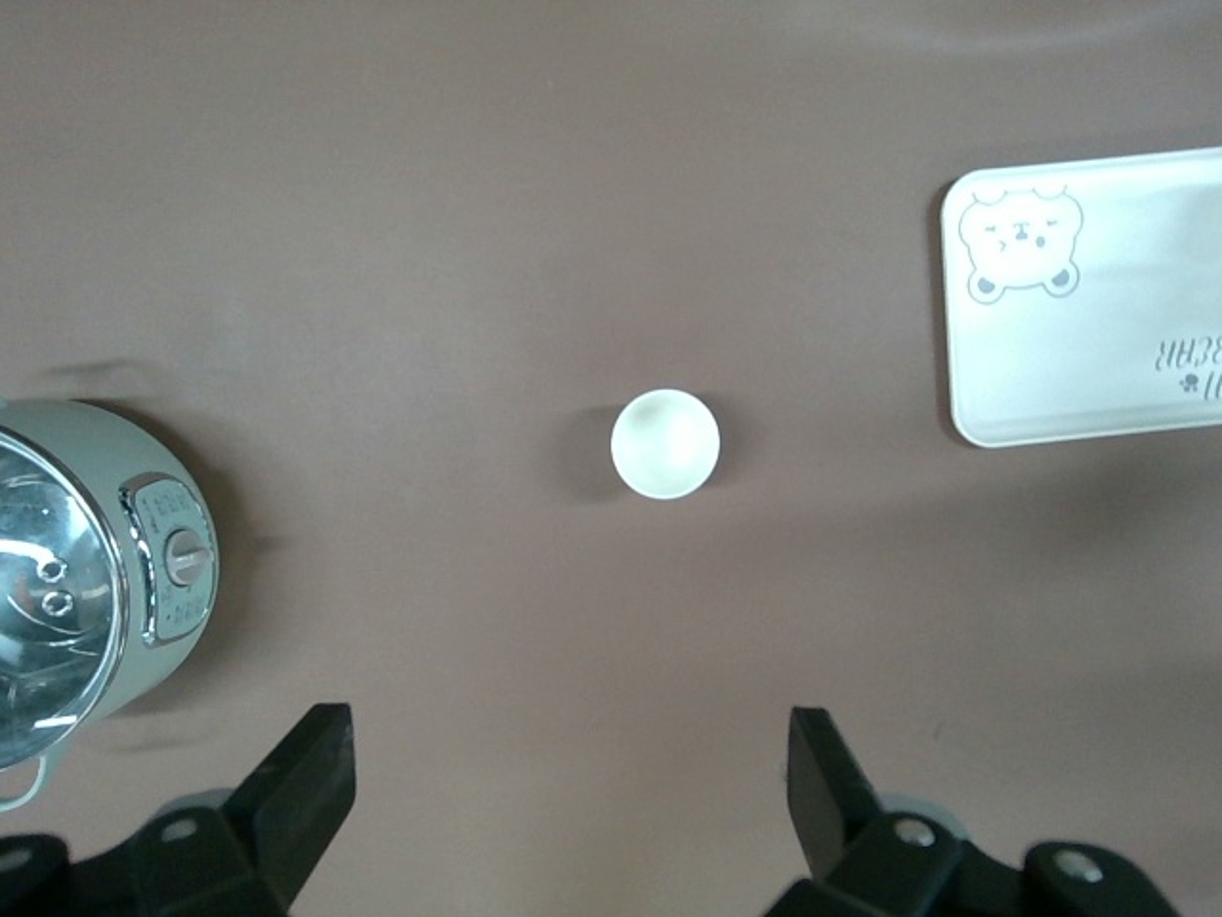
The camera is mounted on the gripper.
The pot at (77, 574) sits 51.4 cm from the camera.
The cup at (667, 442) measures 8.0 cm across.
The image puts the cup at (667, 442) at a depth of 55.8 cm.
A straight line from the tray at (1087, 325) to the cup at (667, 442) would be 36.8 cm long.
